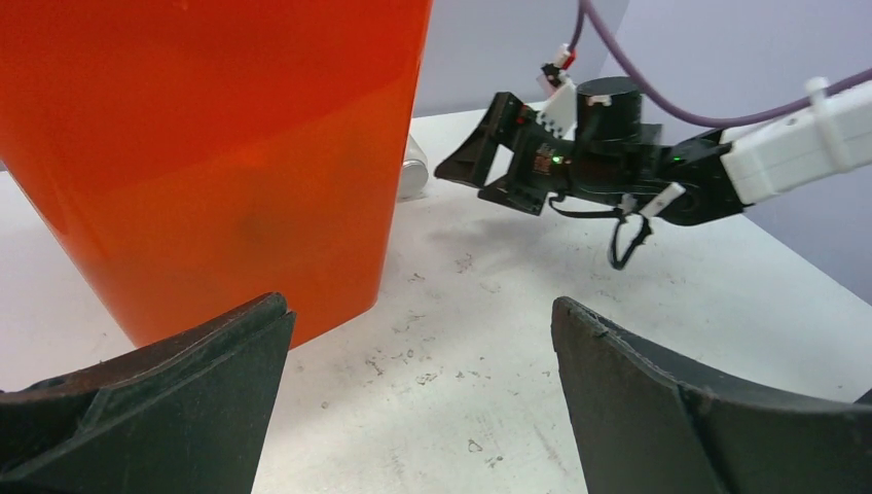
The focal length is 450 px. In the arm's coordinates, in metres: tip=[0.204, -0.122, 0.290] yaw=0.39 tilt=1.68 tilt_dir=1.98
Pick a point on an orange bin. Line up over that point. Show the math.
Orange bin: at (204, 115)
Spot straight below the gripper: below the picture
Gap right in the picture ≈ -0.118 m
Gap up in the picture ≈ 0.121 m
Picture right, in the arm's axes = (cos(yaw), sin(yaw)) = (cos(0.39), sin(0.39)) = (0.925, 0.380)
Picture up, in the arm's axes = (-sin(yaw), cos(yaw)) = (-0.380, 0.925)
Move = gap right · picture right + gap up · picture up = -0.118 · (0.925, 0.380) + 0.121 · (-0.380, 0.925) = (-0.155, 0.067) m
Target = tip + move = (0.204, -0.122) + (-0.155, 0.067) = (0.049, -0.055) m
Length of the move = √((-0.155)² + 0.067²) = 0.169 m
Lined up before the move (within 0.02 m)? 0.169 ≥ 0.02, so no
